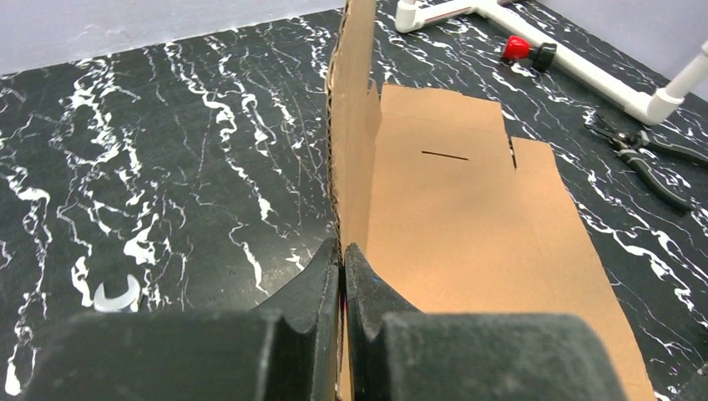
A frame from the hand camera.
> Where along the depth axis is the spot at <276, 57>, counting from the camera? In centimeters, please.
55 cm.
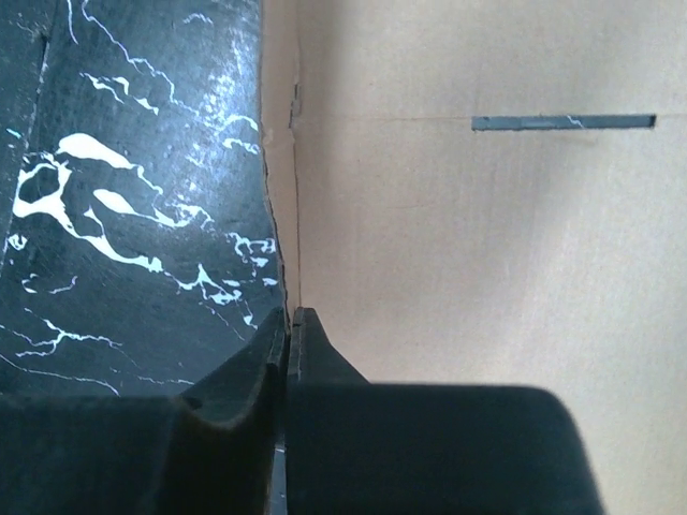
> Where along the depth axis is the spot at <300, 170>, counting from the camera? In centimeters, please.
16 cm.
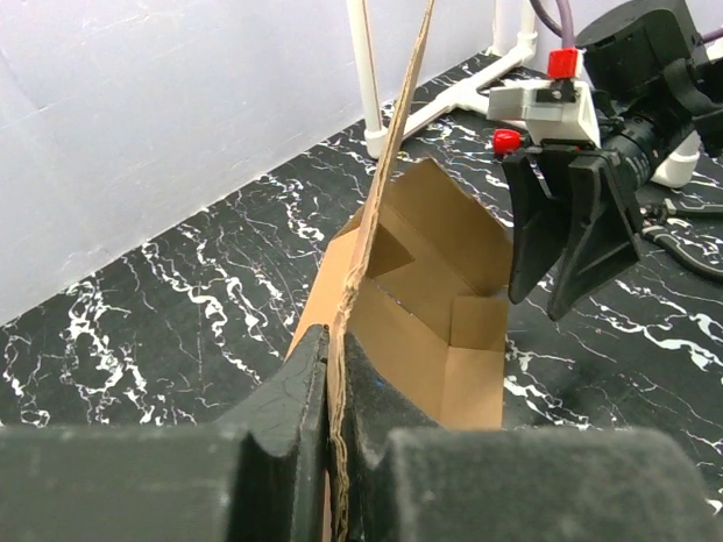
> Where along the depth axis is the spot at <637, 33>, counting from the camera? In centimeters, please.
36 cm.
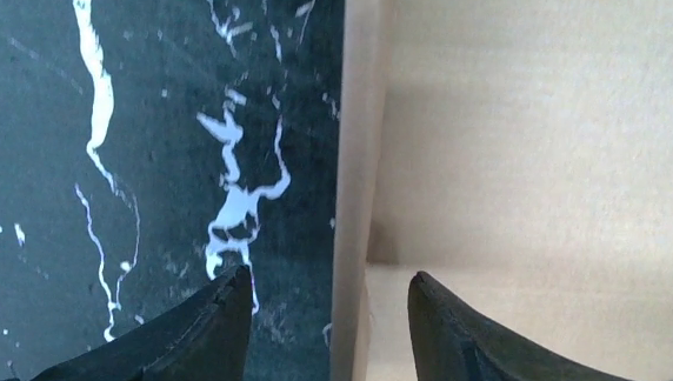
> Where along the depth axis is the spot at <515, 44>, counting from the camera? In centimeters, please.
13 cm.
